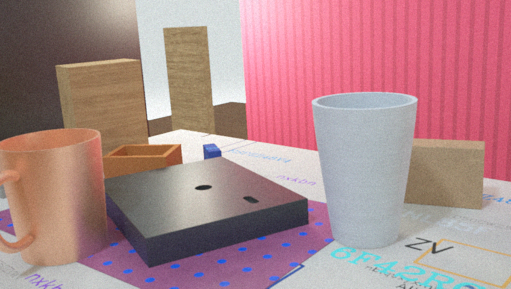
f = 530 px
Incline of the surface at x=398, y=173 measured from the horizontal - 83°
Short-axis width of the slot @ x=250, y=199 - 1.0 centimetres
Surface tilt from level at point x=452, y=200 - 90°
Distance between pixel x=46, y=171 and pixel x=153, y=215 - 11.3 centimetres
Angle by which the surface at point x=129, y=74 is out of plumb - 0°
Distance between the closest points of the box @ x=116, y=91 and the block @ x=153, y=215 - 13.6 centimetres
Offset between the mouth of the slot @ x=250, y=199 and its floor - 0.5 centimetres
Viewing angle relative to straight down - 76°
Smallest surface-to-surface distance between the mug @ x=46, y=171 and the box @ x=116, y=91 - 21.3 centimetres
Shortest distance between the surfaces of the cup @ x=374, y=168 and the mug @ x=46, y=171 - 21.0 centimetres
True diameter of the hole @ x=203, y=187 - 2.1 centimetres
